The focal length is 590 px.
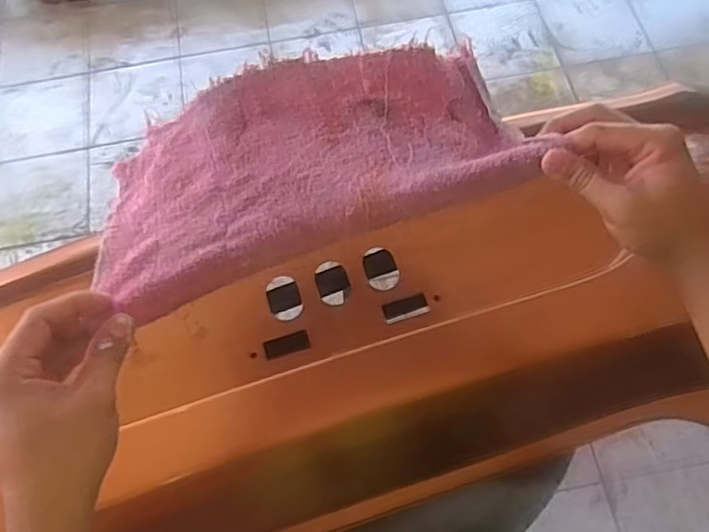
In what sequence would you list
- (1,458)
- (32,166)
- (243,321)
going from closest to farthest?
(1,458), (243,321), (32,166)

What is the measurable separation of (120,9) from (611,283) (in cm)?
227.4

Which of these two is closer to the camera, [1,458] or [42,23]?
[1,458]

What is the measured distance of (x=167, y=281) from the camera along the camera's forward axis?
387 millimetres

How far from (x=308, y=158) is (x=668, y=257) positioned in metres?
0.252

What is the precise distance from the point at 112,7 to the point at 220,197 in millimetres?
2264

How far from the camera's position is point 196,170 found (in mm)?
442

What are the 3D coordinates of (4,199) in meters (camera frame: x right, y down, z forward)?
(-1.111, -0.211, 1.879)

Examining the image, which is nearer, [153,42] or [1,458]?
[1,458]

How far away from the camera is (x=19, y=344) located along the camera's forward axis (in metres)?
0.338

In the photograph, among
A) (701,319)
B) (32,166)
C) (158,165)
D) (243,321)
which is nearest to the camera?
(701,319)

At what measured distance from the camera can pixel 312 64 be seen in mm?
462

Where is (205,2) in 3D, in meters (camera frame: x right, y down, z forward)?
(-0.575, -1.016, 2.281)

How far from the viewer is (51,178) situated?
199.5cm

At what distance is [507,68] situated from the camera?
2.013 meters

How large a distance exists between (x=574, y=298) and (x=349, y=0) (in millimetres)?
1907

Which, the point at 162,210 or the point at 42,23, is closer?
the point at 162,210

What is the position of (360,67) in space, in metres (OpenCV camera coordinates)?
(0.005, -0.155, 0.460)

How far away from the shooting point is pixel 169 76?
211.9 cm

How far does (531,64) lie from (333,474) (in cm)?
174.7

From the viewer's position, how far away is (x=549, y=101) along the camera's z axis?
6.425ft

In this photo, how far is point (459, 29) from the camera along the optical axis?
2103 millimetres

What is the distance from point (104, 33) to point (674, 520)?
2.399 meters
